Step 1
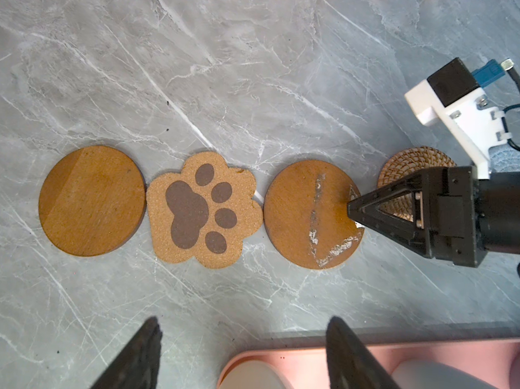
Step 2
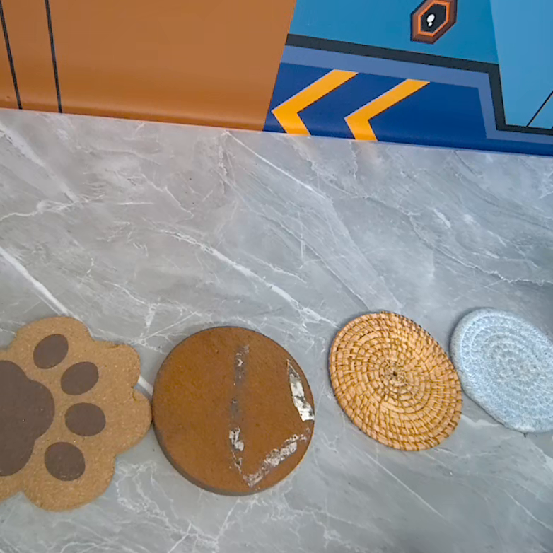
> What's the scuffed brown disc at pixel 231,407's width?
Something like 10.8 cm.
